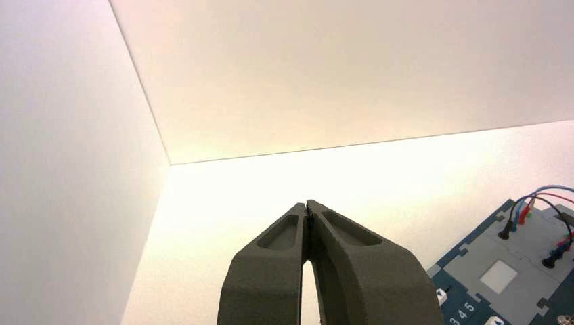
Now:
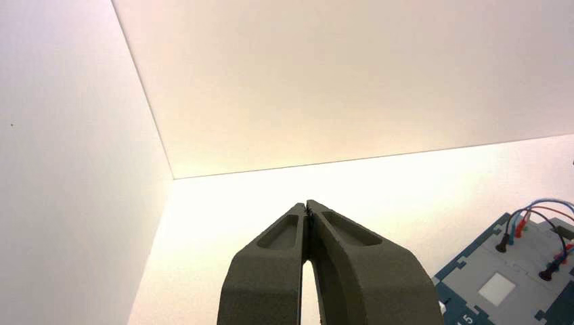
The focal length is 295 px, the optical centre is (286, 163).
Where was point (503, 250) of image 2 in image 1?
[505, 237]
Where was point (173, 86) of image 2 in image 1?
[167, 69]
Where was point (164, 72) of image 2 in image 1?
[157, 55]
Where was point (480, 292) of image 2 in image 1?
[482, 279]
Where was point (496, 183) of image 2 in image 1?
[499, 169]
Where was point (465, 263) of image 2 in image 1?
[466, 250]
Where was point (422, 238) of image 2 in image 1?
[423, 225]
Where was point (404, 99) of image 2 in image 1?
[406, 82]
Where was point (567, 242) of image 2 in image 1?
[572, 229]
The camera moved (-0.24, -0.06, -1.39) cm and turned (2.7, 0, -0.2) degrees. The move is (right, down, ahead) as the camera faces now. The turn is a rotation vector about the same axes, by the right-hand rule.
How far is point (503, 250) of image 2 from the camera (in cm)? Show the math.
Match in image 1: (505, 237)
Lens distortion: small
With the camera's turn undone = (505, 237) rotated by (-2.7, 0, 0.2) degrees = (508, 253)
Shift in x = 508 - 503 = 5 px, too small to triangulate
Depth by eye ≈ 43.1 cm
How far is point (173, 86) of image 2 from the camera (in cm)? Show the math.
Match in image 1: (167, 69)
Lens distortion: small
With the camera's turn undone = (167, 69) rotated by (-2.7, 0, 0.2) degrees = (169, 84)
Shift in x = 169 - 173 = -4 px, too small to triangulate
Depth by eye ≈ 61.3 cm
